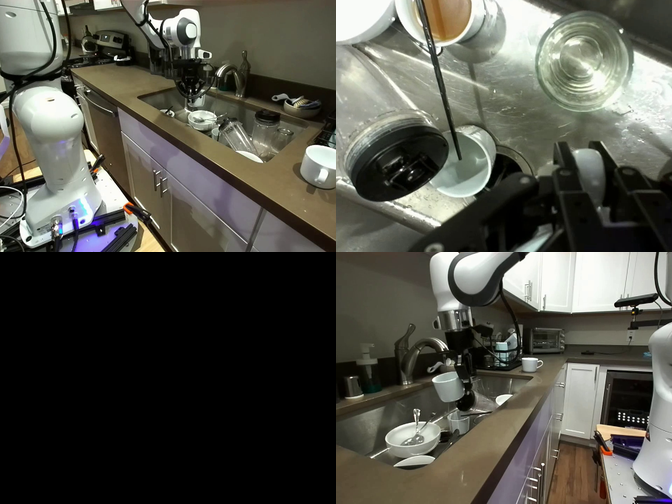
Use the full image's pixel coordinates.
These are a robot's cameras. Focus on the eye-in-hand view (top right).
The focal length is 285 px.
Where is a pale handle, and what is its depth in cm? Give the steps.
Location: (590, 170)
Endpoints: (585, 148), (601, 205)
Size in pixels = sqrt((601 - 585)^2 + (205 - 148)^2) = 59 px
Physical size ≈ 3.0 cm
Depth = focal length * physical size / size in pixels = 285 * 3.0 / 59 = 14.5 cm
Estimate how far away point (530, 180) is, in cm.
12.0
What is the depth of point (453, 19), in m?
0.34
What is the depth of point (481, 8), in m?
0.35
